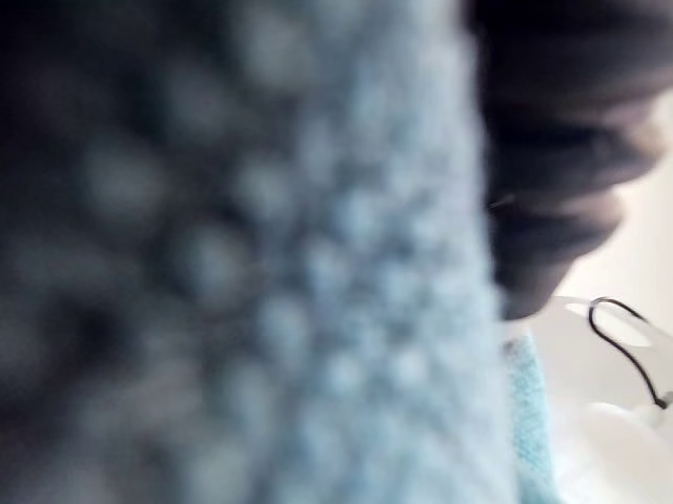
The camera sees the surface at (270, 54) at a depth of 46 millimeters.
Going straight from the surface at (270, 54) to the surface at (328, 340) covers 42 millimeters.
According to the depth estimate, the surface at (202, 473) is 65 millimeters from the camera.
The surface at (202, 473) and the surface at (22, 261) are 53 millimeters apart.
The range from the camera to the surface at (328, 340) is 45 millimeters.
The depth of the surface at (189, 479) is 64 millimeters.
